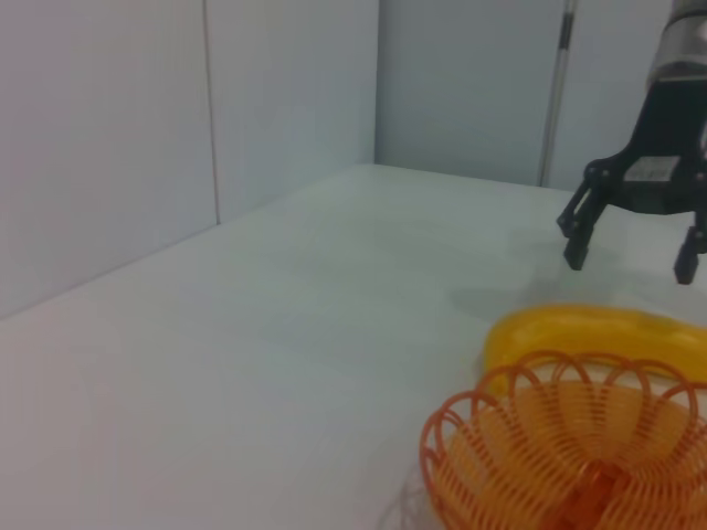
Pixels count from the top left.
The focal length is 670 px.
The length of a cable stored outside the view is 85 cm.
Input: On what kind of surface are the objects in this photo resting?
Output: A plain white surface
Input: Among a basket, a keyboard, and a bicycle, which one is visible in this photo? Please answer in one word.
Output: Basket
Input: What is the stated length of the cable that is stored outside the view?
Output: 85 cm
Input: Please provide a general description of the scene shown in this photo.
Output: An orange woven basket with a looped rim sits in the lower right of the image, with a smooth yellow object behind it. A dark robotic gripper with two fingers is visible at the upper right, above a white surface. Plain, pale panels enclose the area in the background.
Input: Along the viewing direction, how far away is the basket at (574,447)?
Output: Roughly 346 millimeters from the viewpoint.
